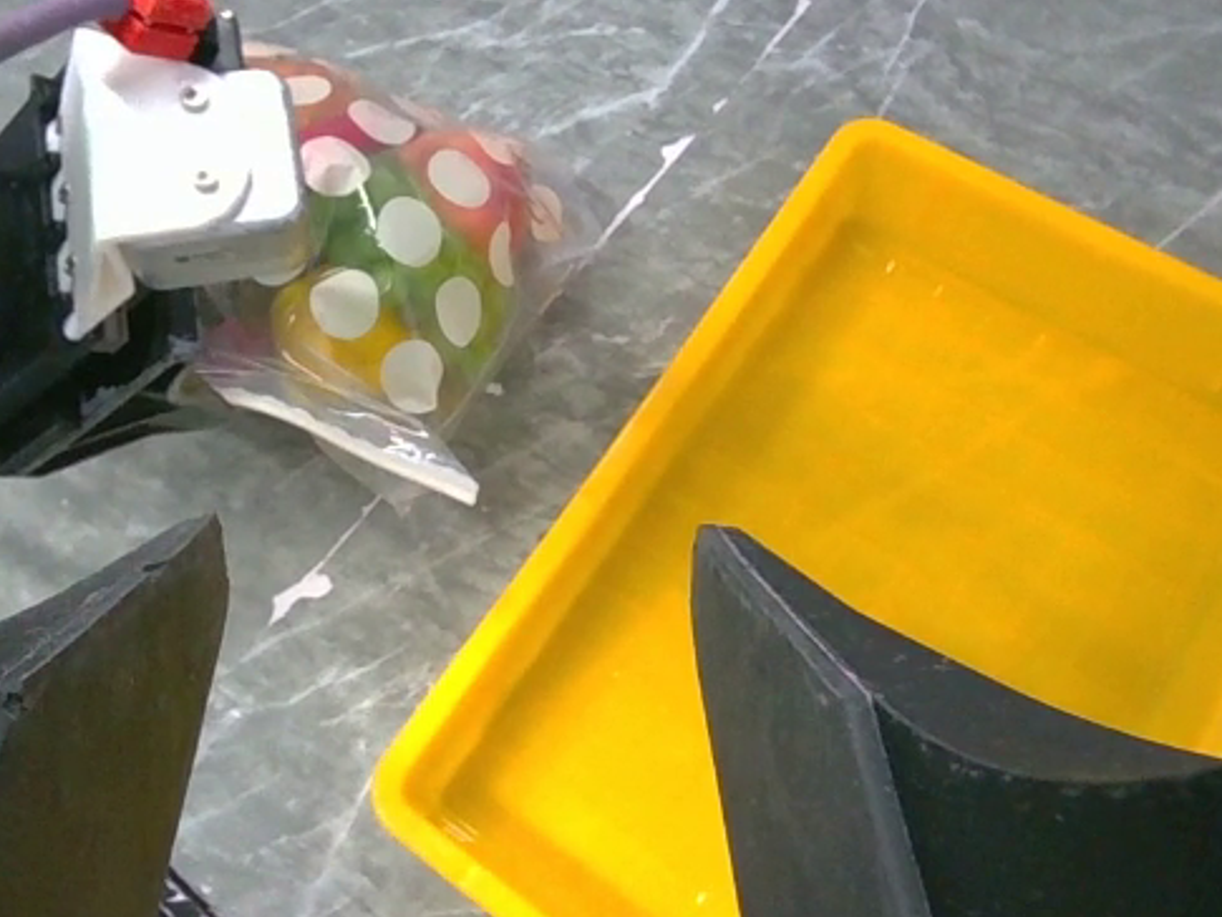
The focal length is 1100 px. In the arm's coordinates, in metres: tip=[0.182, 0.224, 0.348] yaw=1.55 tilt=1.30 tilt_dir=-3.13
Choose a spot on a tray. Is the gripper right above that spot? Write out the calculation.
Tray: pixel (1034, 437)
Going straight down, the gripper lands at: (599, 788)
Gap right in the image ~ 0.202 m
Gap up in the image ~ 0.148 m
Image right, in the arm's axes = (cos(yaw), sin(yaw)) = (cos(1.55), sin(1.55)) = (0.021, 1.000)
Image up, in the arm's axes = (-sin(yaw), cos(yaw)) = (-1.000, 0.021)
Move = gap right * image right + gap up * image up = 0.202 * (0.021, 1.000) + 0.148 * (-1.000, 0.021) = (-0.144, 0.205) m
New position = tip + move = (0.182, 0.224) + (-0.144, 0.205) = (0.038, 0.429) m
Length of the move = sqrt((-0.144)**2 + 0.205**2) = 0.251 m
Lined up (within 0.02 m)? 0.251 >= 0.02, so no
